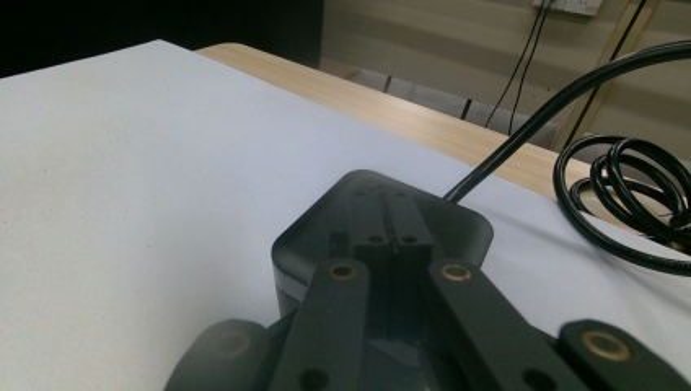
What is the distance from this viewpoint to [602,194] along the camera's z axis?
0.741 feet

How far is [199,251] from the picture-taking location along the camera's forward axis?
7.10 inches

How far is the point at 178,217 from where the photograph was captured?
19.8 cm

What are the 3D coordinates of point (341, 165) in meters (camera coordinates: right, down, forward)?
(-0.002, -0.020, 0.240)

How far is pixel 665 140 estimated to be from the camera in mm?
1056

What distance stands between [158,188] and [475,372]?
0.215 metres

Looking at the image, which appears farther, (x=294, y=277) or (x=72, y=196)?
(x=72, y=196)

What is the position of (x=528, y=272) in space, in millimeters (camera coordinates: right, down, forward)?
(93, 40, 179)

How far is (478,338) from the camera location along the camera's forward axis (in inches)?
2.04

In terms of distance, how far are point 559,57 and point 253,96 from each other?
113.8cm

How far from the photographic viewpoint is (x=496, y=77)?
4.009ft

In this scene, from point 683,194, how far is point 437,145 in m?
0.168

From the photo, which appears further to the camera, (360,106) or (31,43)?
(31,43)

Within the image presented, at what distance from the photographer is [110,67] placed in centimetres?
35.2

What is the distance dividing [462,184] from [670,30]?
1.189 meters

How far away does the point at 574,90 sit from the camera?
0.158 m

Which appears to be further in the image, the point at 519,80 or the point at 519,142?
the point at 519,80
